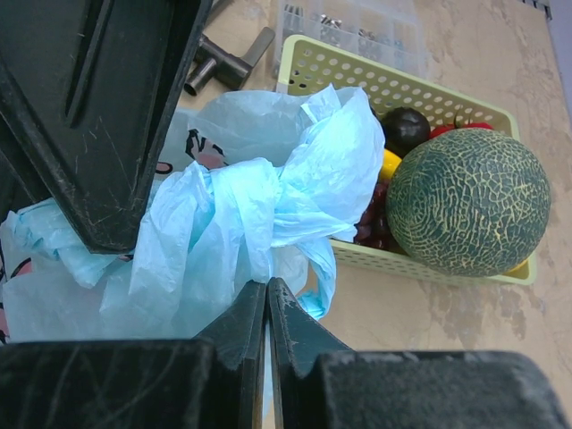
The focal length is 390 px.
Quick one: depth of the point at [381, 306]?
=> 42.0 centimeters
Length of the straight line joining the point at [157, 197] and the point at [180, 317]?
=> 3.8 centimeters
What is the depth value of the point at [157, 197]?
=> 11.3 centimeters
